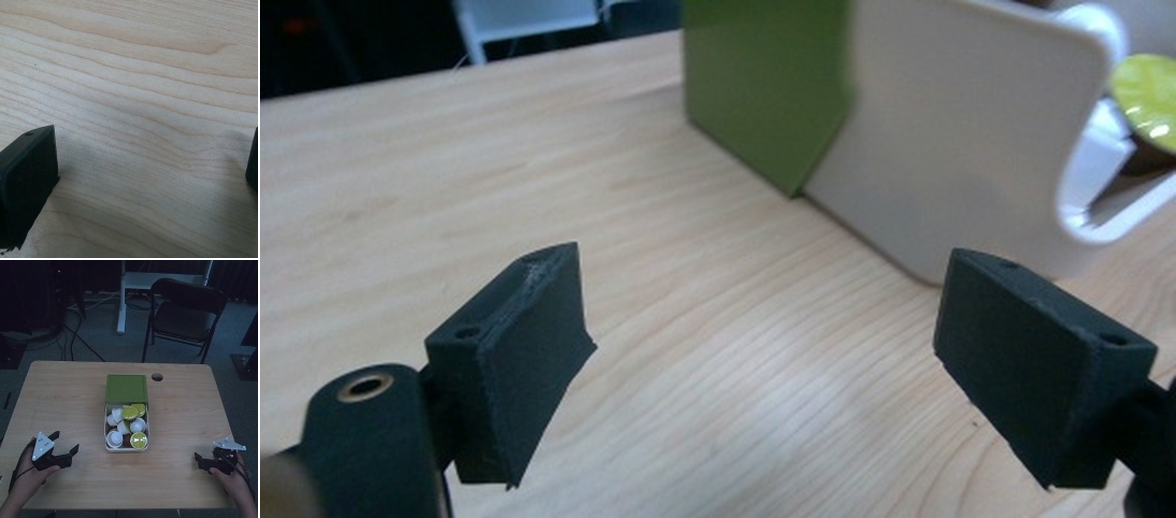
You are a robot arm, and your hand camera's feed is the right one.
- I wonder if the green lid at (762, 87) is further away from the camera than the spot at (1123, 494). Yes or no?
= Yes.
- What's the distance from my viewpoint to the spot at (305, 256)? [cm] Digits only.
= 22.5
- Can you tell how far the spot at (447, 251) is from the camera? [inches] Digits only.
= 9.0
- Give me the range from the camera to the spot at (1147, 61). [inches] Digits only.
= 7.7
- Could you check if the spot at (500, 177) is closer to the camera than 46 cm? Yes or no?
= Yes.
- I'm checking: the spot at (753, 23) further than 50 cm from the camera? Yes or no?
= No.
